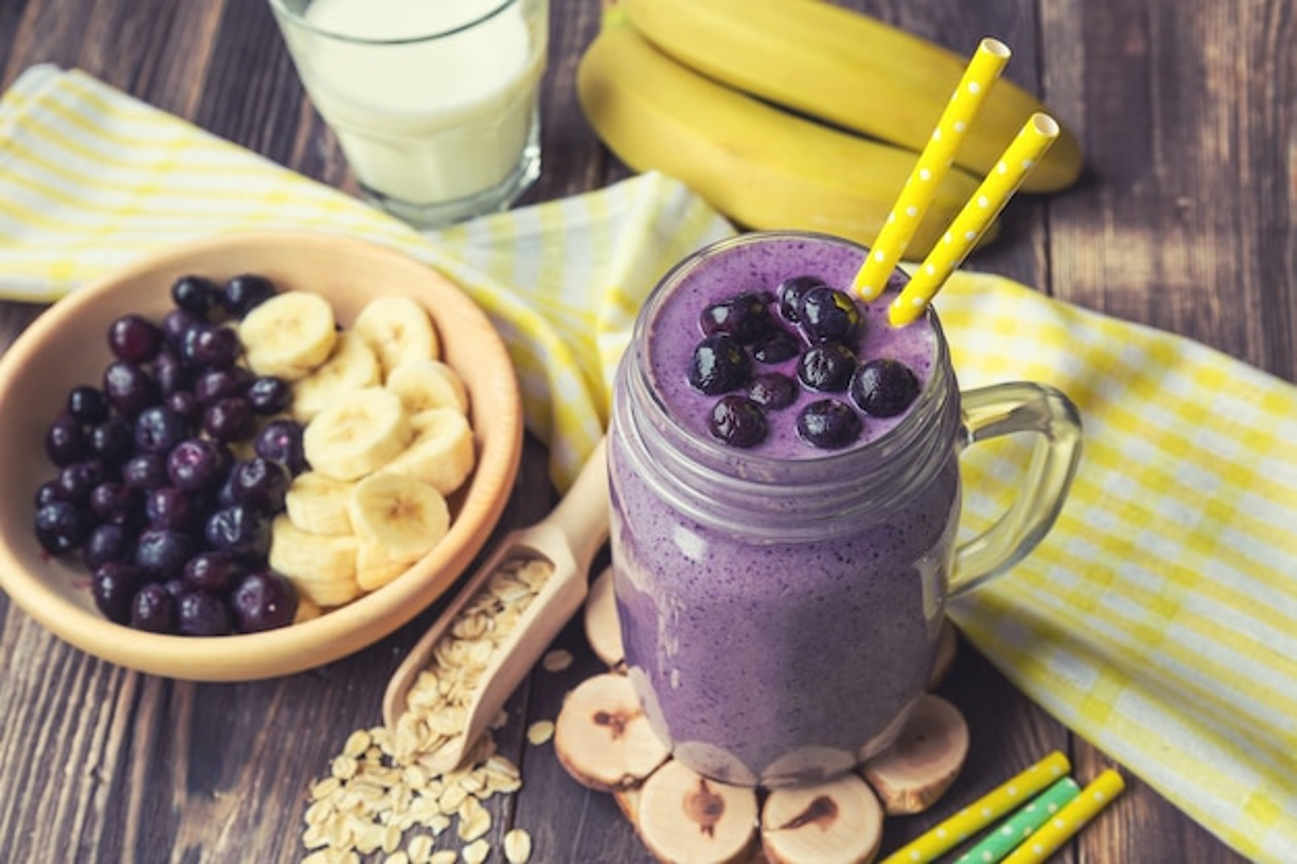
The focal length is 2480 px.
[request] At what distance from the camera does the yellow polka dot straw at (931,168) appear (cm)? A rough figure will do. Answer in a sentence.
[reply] In this image, the depth of the yellow polka dot straw at (931,168) is roughly 54 cm.
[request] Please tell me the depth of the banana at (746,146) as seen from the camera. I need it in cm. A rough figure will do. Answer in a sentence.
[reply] The camera is separated from the banana at (746,146) by 75 cm.
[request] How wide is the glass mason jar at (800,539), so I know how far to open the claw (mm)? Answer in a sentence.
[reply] The width of the glass mason jar at (800,539) is 93 mm.
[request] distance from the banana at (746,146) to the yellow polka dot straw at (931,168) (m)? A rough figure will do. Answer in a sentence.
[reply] From the banana at (746,146) to the yellow polka dot straw at (931,168) it is 0.22 m.
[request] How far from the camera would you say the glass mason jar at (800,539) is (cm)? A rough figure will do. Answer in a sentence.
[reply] The glass mason jar at (800,539) is at a depth of 57 cm.
